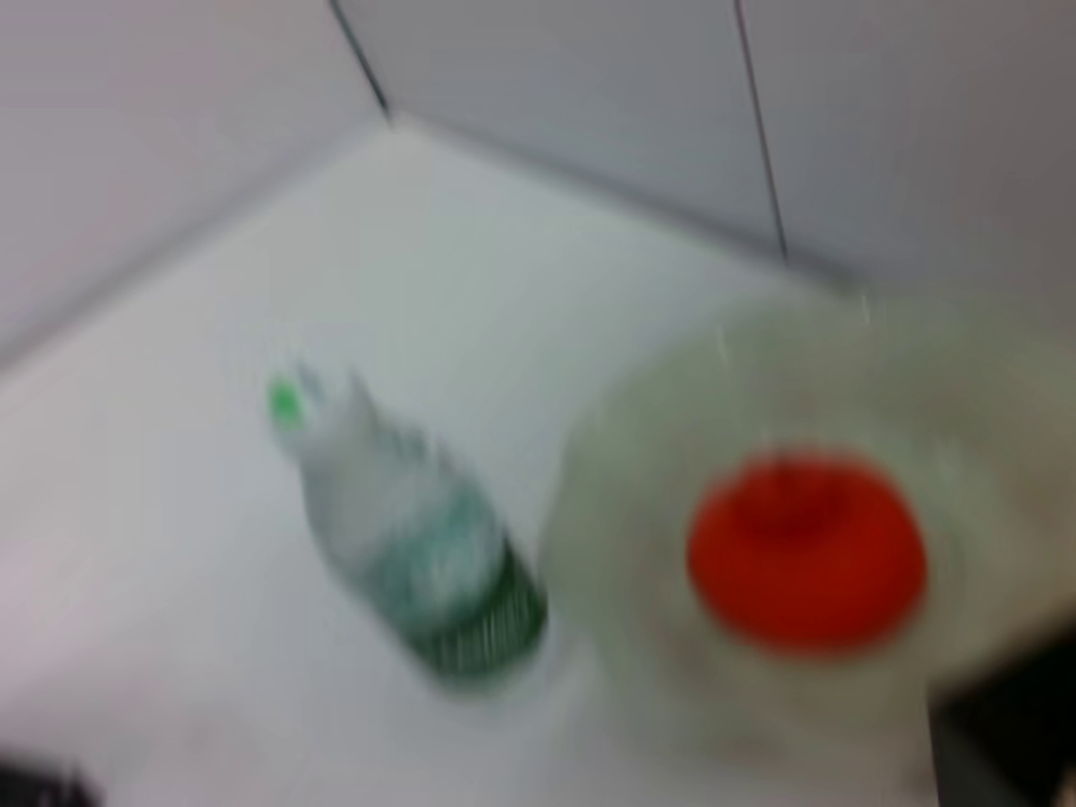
Q1. Not the length, the width: how wide is the orange?
A1. About 8.2 cm

Q2. Judging from the image, how far is the orange at [807, 555] from the plate at [656, 454]?
A2. About 9.0 cm

